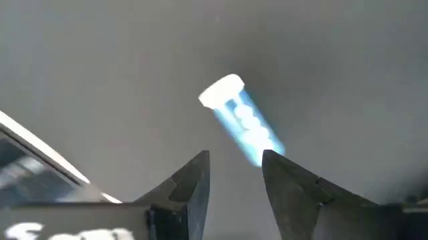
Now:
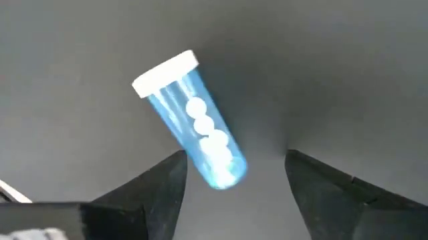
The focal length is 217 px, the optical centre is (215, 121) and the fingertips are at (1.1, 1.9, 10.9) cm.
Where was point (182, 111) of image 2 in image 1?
[233, 114]
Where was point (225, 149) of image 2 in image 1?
[266, 139]
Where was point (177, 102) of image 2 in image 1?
[231, 110]
